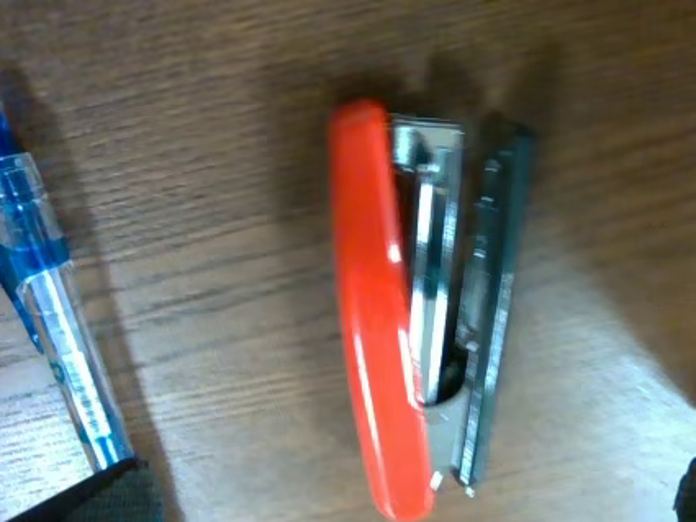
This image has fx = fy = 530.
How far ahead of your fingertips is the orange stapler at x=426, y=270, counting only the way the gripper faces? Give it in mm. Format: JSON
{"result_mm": 36}
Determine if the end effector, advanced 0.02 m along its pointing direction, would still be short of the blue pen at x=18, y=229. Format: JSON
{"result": true}
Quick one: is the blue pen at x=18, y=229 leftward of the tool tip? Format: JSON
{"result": true}
